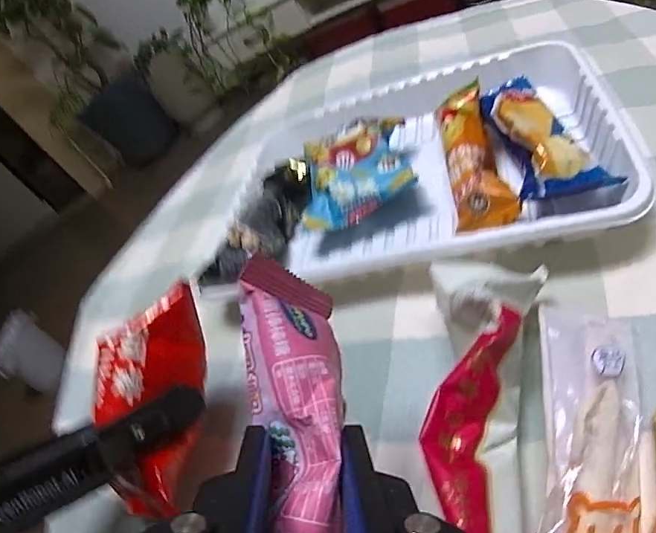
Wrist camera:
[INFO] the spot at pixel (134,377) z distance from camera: 193 mm
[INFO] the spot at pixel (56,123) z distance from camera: 2604 mm
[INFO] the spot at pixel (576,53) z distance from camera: 265 mm
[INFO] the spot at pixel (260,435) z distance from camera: 103 mm
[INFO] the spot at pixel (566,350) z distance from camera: 173 mm
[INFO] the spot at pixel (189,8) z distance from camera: 2065 mm
